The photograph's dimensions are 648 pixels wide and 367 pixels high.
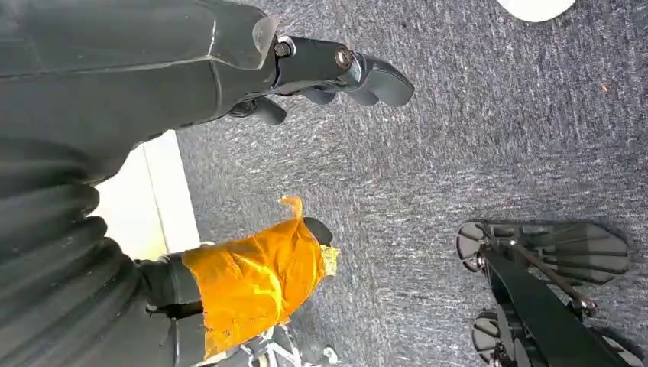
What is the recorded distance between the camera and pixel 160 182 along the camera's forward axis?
1.184 m

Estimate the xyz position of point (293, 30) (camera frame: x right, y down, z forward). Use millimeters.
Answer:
(-83, -350, 736)

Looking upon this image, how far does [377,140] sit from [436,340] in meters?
0.417

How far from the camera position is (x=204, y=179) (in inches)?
43.26

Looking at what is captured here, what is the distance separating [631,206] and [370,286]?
1.563 feet

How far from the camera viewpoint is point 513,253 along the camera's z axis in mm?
496

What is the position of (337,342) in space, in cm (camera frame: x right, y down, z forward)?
(2.0, 40.3, 83.7)

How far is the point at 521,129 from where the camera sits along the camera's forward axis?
48.6 centimetres

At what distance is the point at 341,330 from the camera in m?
0.821

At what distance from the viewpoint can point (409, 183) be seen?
0.622m

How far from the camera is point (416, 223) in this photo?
62.8cm

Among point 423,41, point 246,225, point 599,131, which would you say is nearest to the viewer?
point 599,131

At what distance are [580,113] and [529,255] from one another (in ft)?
0.697

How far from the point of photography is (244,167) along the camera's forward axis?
94.9 centimetres

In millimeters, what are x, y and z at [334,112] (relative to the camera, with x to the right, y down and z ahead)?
(10, -156, 707)

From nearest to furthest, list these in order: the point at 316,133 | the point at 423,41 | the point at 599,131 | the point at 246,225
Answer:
the point at 599,131 < the point at 423,41 < the point at 316,133 < the point at 246,225

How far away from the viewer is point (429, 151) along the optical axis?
58.4cm

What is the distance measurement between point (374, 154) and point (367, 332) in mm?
420

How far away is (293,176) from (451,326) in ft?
1.584

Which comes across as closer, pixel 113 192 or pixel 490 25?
pixel 490 25

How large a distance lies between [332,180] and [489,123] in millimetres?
349

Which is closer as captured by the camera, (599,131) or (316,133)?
(599,131)

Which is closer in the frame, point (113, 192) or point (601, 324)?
point (601, 324)
